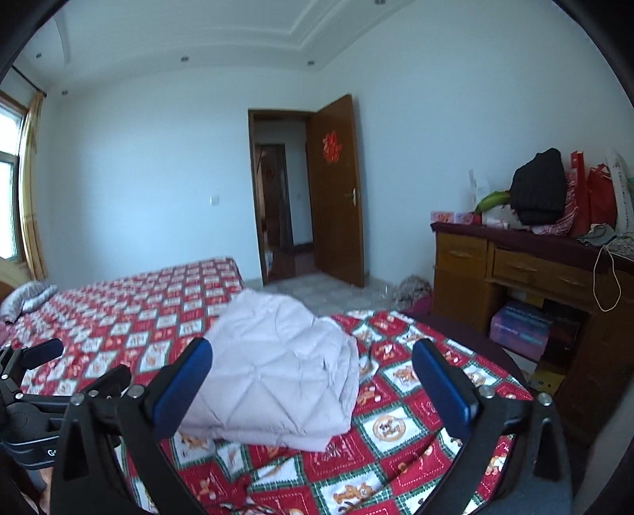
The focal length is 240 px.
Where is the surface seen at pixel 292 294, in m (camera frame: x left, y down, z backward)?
(0.187, 0.222, -2.411)

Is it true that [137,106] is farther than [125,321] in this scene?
Yes

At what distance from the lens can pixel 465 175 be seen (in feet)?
3.98

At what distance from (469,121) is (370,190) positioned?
113.6cm

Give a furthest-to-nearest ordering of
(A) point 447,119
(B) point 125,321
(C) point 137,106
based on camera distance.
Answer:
1. (C) point 137,106
2. (A) point 447,119
3. (B) point 125,321

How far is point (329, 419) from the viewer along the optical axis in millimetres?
280

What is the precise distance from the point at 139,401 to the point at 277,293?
242.7 centimetres

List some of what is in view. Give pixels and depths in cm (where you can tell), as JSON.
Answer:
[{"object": "pale lilac quilted garment", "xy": [277, 369], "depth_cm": 39.7}, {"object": "black bag", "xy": [539, 186]}, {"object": "wooden desk", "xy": [515, 269], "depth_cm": 70.3}, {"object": "brown door", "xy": [337, 190], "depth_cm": 235.6}]

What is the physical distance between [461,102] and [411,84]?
1.584ft

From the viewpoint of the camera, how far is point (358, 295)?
2.20 meters

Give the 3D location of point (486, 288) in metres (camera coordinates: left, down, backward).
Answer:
(-0.729, 0.068, -0.826)

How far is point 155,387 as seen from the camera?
0.07 meters

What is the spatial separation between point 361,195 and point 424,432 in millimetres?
2156

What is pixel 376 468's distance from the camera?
0.22 m

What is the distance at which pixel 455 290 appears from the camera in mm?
976

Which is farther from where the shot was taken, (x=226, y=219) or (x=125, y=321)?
(x=226, y=219)

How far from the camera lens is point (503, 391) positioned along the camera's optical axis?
272 mm

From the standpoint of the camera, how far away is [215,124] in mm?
2050
